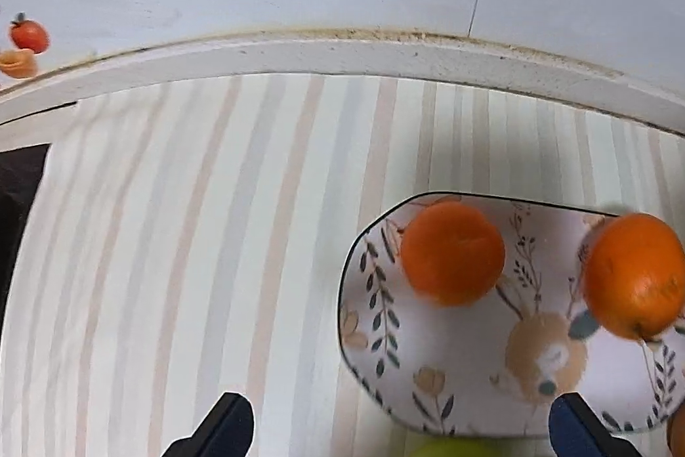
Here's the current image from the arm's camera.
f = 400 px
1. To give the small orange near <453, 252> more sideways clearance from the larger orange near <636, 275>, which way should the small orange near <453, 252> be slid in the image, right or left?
Left
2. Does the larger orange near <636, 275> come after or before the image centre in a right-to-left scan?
Before
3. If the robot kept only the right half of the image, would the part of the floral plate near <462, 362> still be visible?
Yes
